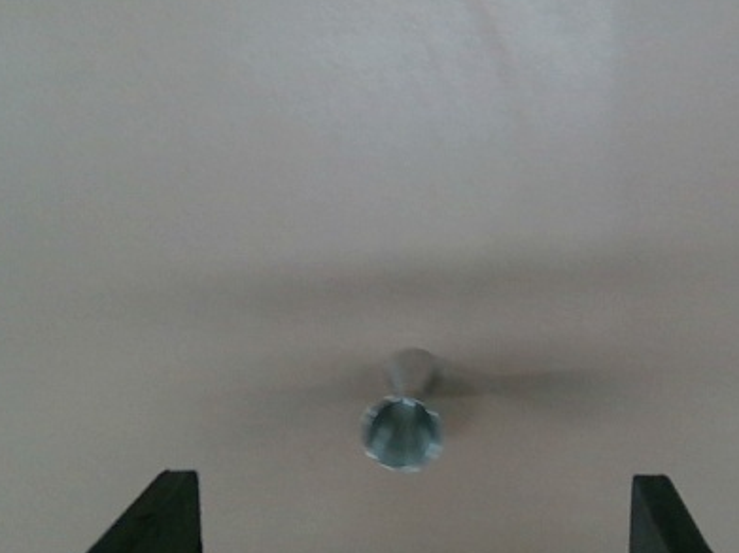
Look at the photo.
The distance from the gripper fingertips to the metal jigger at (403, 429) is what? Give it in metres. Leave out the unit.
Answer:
0.309
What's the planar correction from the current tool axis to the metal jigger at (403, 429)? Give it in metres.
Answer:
0.030 left / 0.102 down
